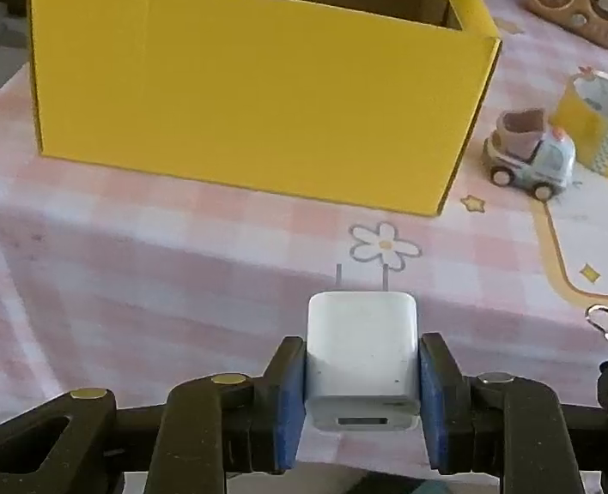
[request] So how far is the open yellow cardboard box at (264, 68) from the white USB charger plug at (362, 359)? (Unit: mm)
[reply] About 209 mm apart.
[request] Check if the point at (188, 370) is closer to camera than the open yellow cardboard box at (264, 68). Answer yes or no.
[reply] no
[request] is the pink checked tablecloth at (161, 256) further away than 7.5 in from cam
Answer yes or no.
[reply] yes
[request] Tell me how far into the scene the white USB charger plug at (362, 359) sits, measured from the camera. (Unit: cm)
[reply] Maybe 13.5 cm.
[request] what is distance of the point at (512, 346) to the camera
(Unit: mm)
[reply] The camera is 339 mm from the point at (512, 346).
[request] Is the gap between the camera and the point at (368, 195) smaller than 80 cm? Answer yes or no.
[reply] yes
